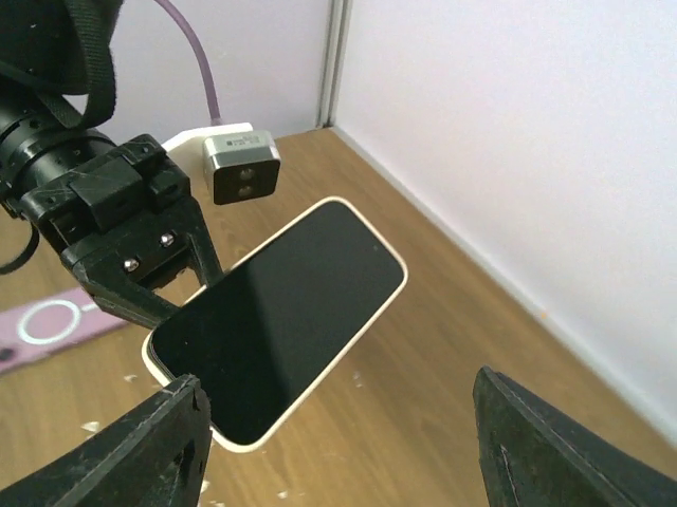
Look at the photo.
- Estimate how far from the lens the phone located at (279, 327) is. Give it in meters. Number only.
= 0.212
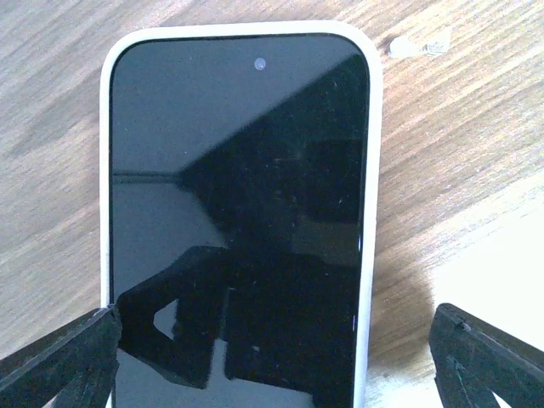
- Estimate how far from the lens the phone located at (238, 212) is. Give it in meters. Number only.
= 0.096
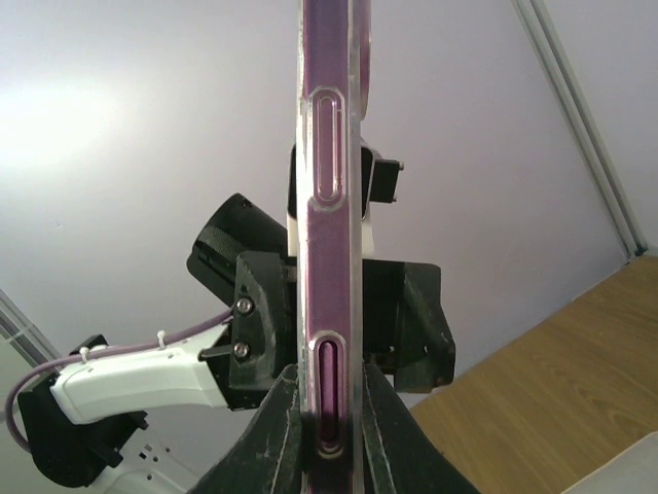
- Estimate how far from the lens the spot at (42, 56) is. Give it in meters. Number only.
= 0.614
